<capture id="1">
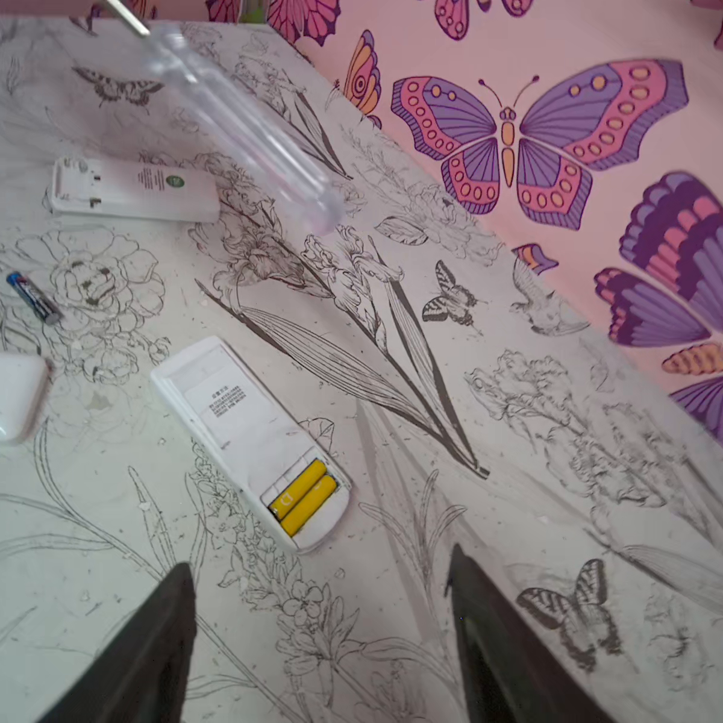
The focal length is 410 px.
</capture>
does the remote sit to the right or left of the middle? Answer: left
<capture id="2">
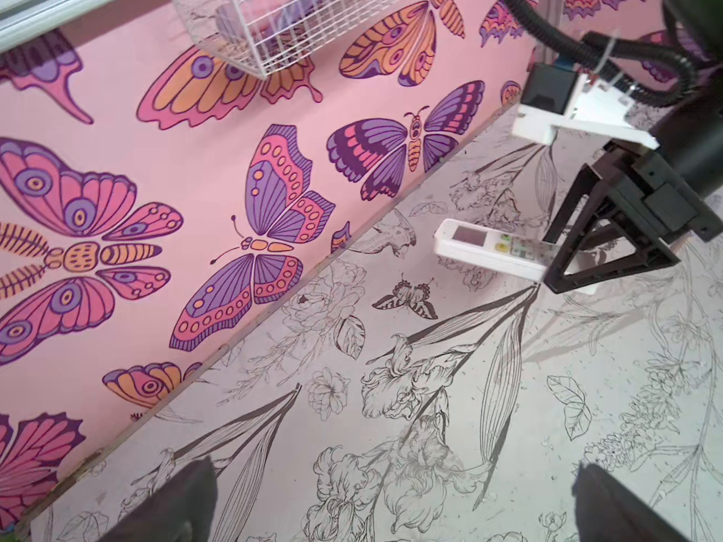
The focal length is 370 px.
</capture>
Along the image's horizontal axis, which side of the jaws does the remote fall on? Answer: right
